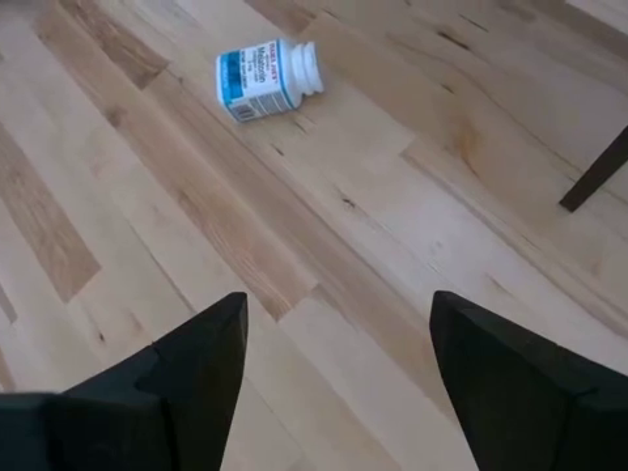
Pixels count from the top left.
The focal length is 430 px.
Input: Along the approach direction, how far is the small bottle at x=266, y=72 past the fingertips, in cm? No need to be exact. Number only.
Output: 26
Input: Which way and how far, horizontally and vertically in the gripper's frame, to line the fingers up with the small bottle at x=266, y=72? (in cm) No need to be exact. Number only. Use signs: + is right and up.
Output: [-4, 6]
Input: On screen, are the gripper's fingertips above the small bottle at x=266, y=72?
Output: no
